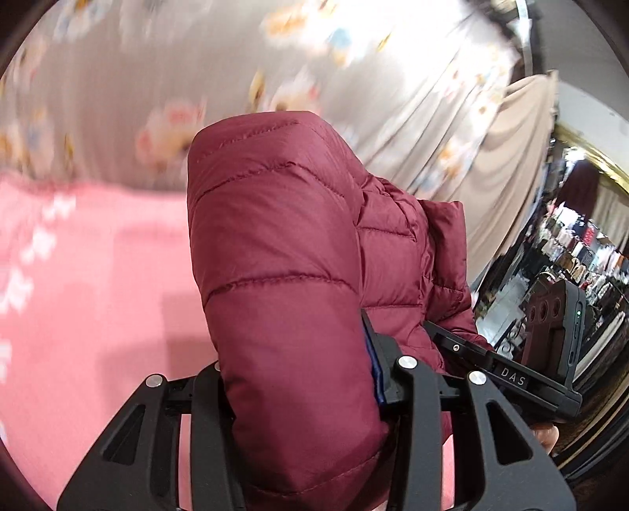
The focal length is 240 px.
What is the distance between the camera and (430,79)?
581 mm

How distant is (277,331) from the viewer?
0.226 feet

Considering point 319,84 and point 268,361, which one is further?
point 319,84

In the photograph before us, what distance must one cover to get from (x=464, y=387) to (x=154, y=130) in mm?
649

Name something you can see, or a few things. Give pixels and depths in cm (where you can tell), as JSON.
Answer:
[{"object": "maroon quilted puffer jacket", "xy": [275, 244]}, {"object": "grey floral sheet", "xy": [236, 59], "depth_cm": 38.1}, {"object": "beige curtain", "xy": [511, 177], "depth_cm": 76.7}, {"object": "pink bed cover", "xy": [79, 275]}]

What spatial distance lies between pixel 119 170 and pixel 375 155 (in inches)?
30.52

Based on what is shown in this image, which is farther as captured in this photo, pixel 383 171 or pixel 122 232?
pixel 383 171

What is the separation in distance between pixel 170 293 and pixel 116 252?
0.570ft

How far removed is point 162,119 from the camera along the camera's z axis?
41.0 centimetres

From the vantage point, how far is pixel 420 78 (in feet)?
1.882

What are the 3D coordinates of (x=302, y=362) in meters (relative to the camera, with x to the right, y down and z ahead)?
(-0.003, 0.031, 0.065)

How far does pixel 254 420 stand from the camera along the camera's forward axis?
0.188ft

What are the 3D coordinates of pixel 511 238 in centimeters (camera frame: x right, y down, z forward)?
(94.5, -7.3, 87.4)

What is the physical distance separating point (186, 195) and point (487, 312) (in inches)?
130.16

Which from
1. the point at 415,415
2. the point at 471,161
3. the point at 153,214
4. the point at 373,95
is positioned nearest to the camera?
the point at 415,415

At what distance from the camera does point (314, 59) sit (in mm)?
451

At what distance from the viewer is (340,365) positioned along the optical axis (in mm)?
69

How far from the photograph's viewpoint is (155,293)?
36.1 cm
